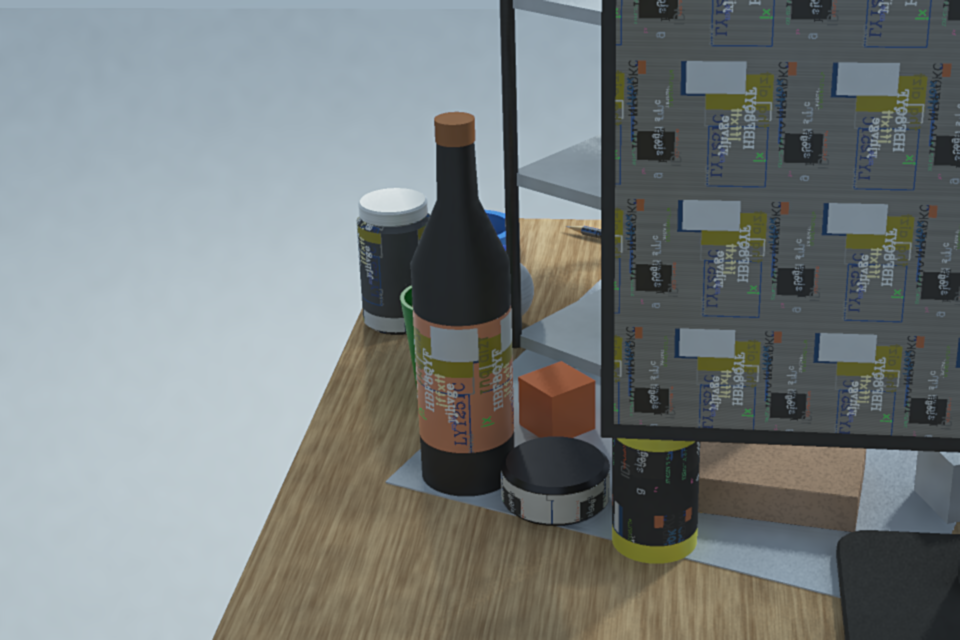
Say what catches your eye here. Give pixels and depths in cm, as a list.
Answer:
- can (555, 481): 122.3 cm
- bottle (462, 326): 120.9 cm

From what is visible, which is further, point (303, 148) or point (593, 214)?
point (303, 148)

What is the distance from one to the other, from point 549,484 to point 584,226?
22.63 inches

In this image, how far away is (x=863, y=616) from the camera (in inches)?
43.31

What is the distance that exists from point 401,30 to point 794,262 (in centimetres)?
487.0

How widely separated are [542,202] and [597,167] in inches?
109.32

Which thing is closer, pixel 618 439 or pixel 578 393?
pixel 618 439

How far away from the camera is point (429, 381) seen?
48.86 inches

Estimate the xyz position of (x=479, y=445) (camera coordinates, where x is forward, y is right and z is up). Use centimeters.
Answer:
(125.5, 0.0, -9.8)

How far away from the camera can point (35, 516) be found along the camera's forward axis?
114.29 inches

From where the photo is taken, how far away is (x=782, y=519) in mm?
1223

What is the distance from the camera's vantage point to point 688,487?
45.79 inches

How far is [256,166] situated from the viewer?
4.527m

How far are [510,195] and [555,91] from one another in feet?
12.066

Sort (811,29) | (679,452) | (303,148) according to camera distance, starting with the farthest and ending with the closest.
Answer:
(303,148) → (679,452) → (811,29)

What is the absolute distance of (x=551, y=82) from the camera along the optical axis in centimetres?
514.7

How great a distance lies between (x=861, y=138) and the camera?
3.205 ft

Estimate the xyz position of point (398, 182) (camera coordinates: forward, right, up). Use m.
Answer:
(4.377, -0.222, 0.374)
